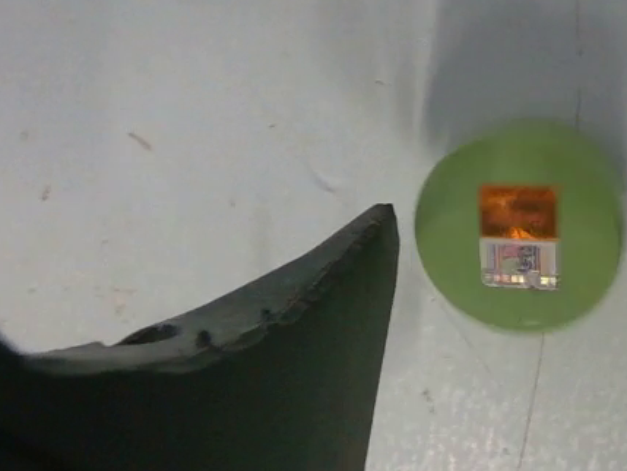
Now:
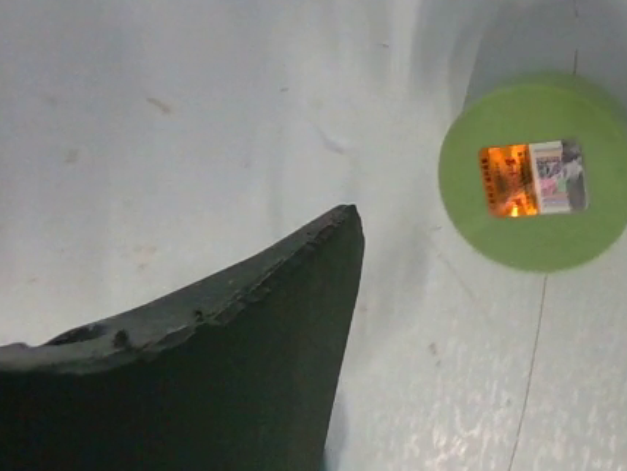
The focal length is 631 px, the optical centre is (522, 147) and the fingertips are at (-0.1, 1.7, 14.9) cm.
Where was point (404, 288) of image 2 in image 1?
[397, 331]
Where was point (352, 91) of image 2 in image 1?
[344, 129]
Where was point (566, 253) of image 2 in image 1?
[561, 303]
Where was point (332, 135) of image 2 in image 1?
[323, 174]
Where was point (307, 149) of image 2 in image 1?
[296, 188]
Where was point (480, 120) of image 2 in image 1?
[465, 163]
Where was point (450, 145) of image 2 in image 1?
[434, 189]
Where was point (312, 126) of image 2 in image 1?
[301, 164]
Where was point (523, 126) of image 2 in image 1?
[511, 171]
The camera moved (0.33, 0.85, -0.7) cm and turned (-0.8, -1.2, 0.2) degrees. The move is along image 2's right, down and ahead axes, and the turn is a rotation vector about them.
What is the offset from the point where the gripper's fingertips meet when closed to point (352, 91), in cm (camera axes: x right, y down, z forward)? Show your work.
In image 1: (344, 129)
Lens distortion: small
With the camera's turn undone = (344, 129) rotated by (0.8, 1.2, -0.2) degrees = (358, 121)
Parallax in y = 121 - 91 = 30 px
Pixels from centre = 121 - 147 = -26 px
Depth = (focal length * move down - pixels from centre * move ahead) / parallax = (631 * 0.85 - (-26) * (-0.7)) / 30 = (536.35 - 18.2) / 30 = 518.15 / 30 = 17.3 cm
Right of the camera = (x - centre x) * depth / focal length = (352 - 522) * 17.3 / 631 = -4.7 cm
Down from the camera = (y - centre y) * depth / focal length = (91 - 147) * 17.3 / 631 = -1.5 cm
From the fingertips = (right, down, depth) - fingertips = (-4.7, -1.5, 17.3) - (-0.1, 1.7, 14.9) = (-4.6, -3.2, 2.4) cm
Between the fingers? no
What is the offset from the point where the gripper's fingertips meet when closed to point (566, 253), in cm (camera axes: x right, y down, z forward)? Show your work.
In image 1: (561, 303)
Lens distortion: small
With the camera's turn undone = (561, 303) rotated by (0.8, 1.2, -0.2) degrees = (575, 294)
Parallax in y = 294 - 253 = 41 px
Pixels from centre = 294 - 147 = 147 px
Depth = (focal length * move down - pixels from centre * move ahead) / parallax = (631 * 0.85 - 147 * (-0.7)) / 41 = (536.35 - (-102.9)) / 41 = 639.25 / 41 = 15.6 cm
Right of the camera = (x - centre x) * depth / focal length = (566 - 522) * 15.6 / 631 = 1.1 cm
Down from the camera = (y - centre y) * depth / focal length = (253 - 147) * 15.6 / 631 = 2.6 cm
From the fingertips = (right, down, depth) - fingertips = (1.1, 2.6, 15.6) - (-0.1, 1.7, 14.9) = (1.2, 0.9, 0.7) cm
Between the fingers? maybe
